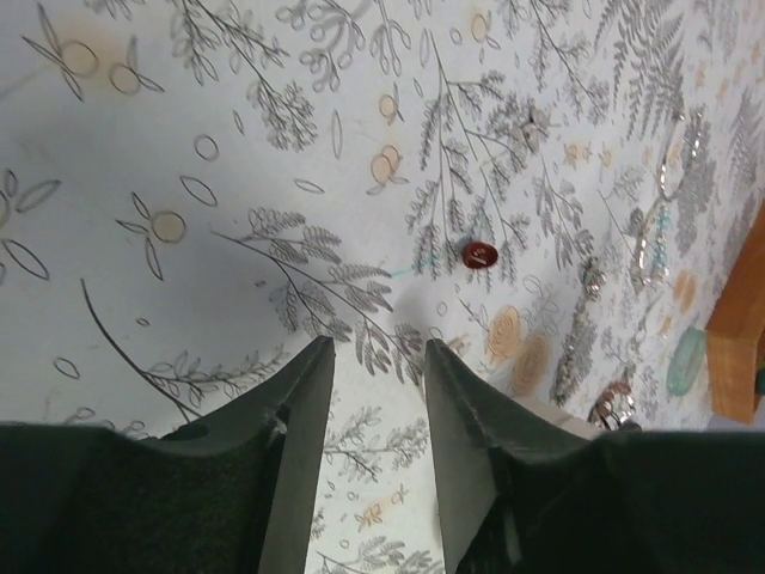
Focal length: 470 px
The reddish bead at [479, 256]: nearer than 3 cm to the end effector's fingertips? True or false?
False

